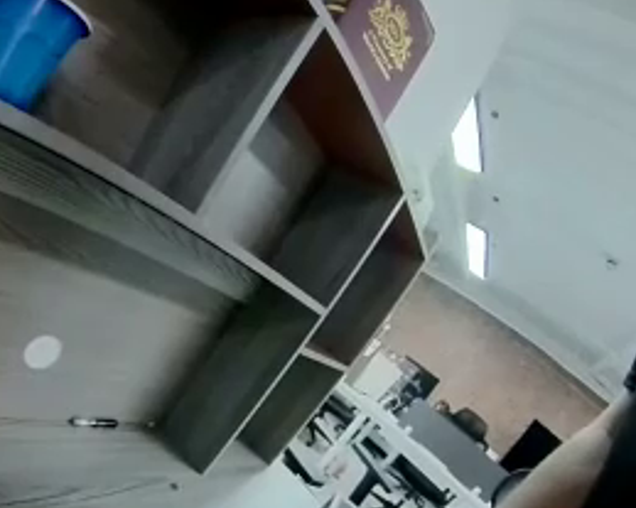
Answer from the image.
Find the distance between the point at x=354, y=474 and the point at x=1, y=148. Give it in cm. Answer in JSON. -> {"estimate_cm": 375.4}
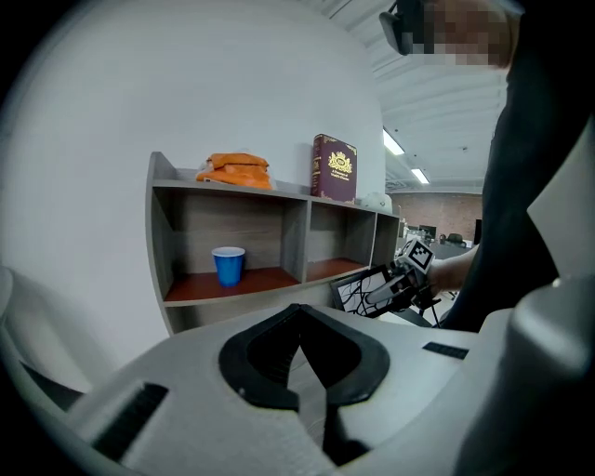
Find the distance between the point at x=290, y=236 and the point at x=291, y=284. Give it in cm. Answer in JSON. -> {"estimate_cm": 13.1}
